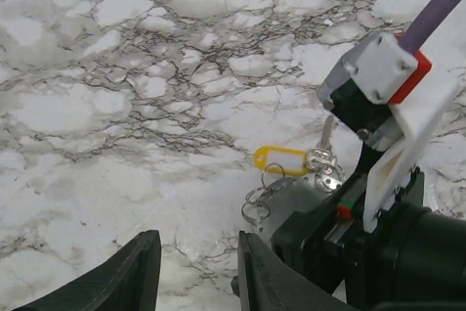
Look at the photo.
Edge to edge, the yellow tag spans 2 centimetres.
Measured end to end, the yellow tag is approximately 4 centimetres.
